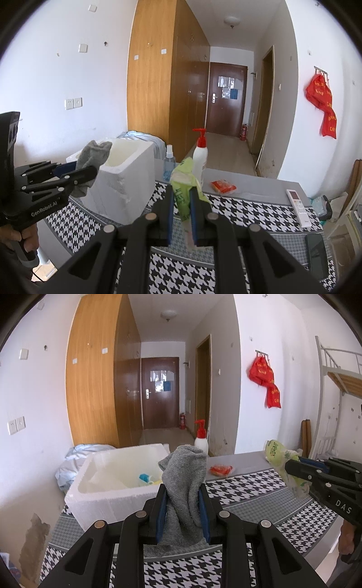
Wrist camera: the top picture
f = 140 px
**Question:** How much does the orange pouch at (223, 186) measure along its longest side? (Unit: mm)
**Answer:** Somewhere around 78mm.

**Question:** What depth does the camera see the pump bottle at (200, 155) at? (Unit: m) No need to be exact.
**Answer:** The pump bottle at (200, 155) sits about 0.39m away.

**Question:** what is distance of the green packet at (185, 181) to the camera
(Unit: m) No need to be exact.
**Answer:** 0.12m, roughly.

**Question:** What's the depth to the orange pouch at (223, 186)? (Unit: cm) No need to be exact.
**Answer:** That's 42cm.

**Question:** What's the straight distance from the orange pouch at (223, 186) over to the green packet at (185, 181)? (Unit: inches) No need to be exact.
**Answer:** It's about 13in.

